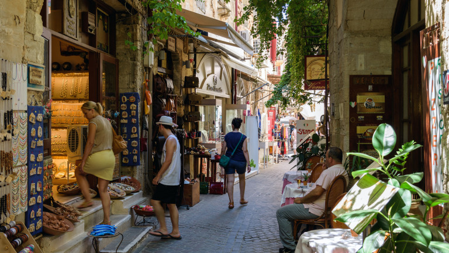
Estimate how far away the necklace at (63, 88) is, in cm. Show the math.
Edge pixels: (65, 78), (63, 98)
Physical size ≈ 38.5 cm
Size in the image = sqrt((65 - 63)^2 + (98 - 78)^2) = 20 px
Focal length ≈ 430 px
Depth = focal length * physical size / size in the image = 430 * 38.5 / 20 = 827.8 cm
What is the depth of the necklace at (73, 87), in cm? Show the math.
Edge pixels: (73, 78), (73, 96)
Physical size ≈ 36.2 cm
Size in the image = 96 - 78 = 18 px
Depth = focal length * physical size / size in the image = 430 * 36.2 / 18 = 864.8 cm
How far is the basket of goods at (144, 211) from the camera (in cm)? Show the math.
Edge pixels: (132, 209), (153, 209)
Physical size ≈ 33.4 cm
Size in the image = 153 - 132 = 21 px
Depth = focal length * physical size / size in the image = 430 * 33.4 / 21 = 683.9 cm
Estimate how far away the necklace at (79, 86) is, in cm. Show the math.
Edge pixels: (79, 76), (79, 93)
Physical size ≈ 32.5 cm
Size in the image = 93 - 76 = 17 px
Depth = focal length * physical size / size in the image = 430 * 32.5 / 17 = 822.1 cm
